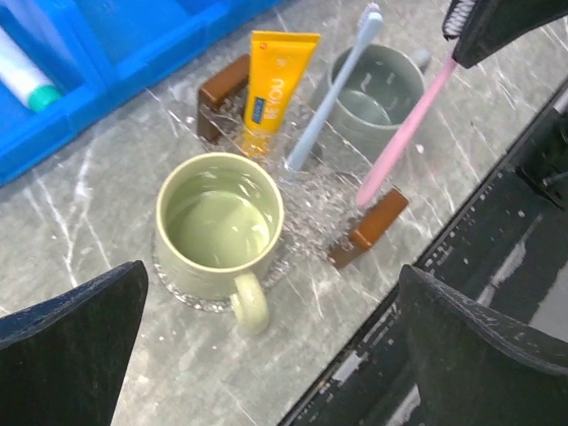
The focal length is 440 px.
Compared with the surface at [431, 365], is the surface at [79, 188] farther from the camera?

Yep.

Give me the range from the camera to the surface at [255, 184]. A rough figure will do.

0.35 meters.

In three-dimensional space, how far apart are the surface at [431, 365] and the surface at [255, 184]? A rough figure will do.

0.25 meters.

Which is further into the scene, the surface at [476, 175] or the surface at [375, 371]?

The surface at [476, 175].

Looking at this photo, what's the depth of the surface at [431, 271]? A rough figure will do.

0.43 meters.

